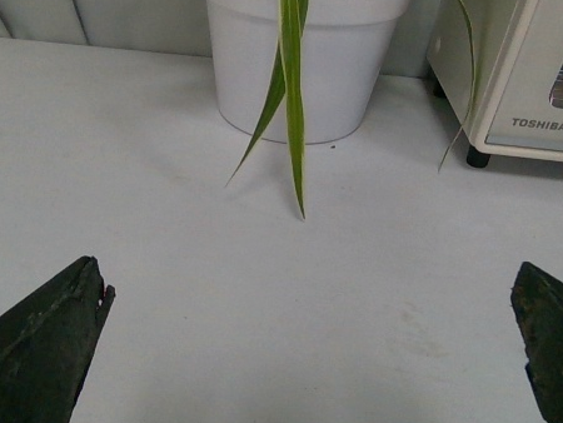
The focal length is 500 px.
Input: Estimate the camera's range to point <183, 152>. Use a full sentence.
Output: Looking through the camera, point <183, 152> is about 40.4 cm away.
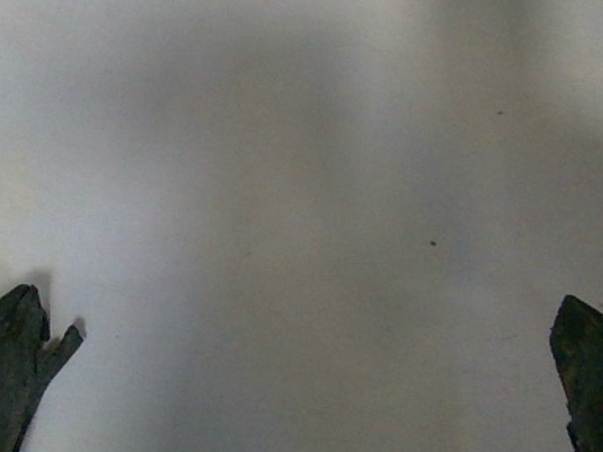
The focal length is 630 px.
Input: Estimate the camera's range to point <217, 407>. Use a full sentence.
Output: Looking through the camera, point <217, 407> is about 10.1 cm away.
